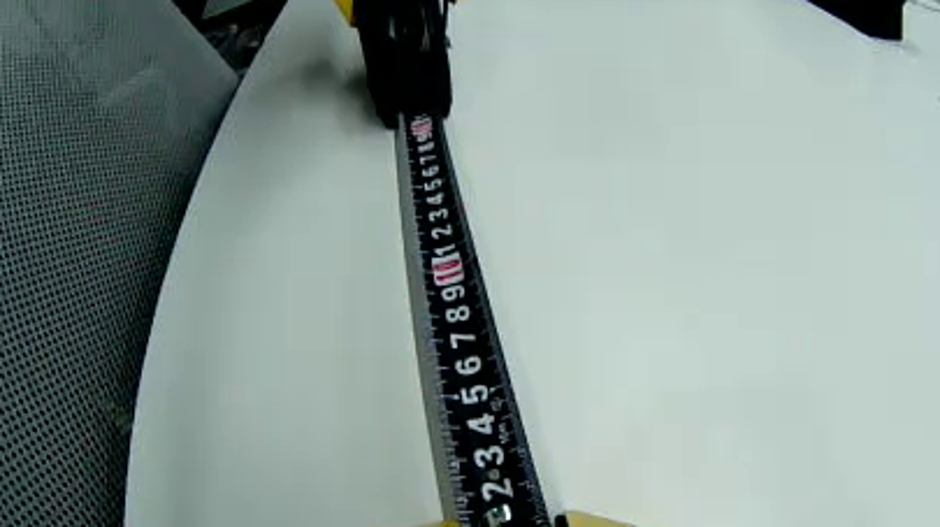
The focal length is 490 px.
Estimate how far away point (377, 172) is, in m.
0.23
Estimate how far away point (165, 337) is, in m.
0.18
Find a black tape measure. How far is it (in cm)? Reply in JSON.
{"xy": [465, 379], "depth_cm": 14.8}
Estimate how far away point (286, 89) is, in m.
0.31
